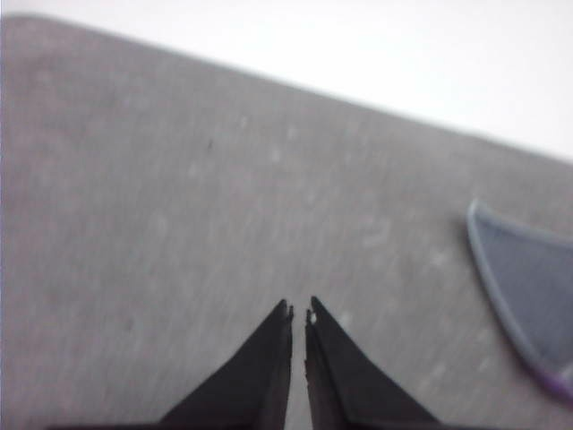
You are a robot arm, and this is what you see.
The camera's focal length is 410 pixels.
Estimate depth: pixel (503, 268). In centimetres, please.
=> It's roughly 42.9 centimetres from the lens.
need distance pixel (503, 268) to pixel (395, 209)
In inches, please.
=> Just about 5.0 inches.
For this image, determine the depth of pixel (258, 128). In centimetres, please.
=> Looks like 54.5 centimetres.
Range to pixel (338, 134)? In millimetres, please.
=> I'd say 603 millimetres.
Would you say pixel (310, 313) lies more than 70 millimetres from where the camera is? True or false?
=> True
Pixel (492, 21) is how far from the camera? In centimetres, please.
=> 65.7 centimetres, roughly.
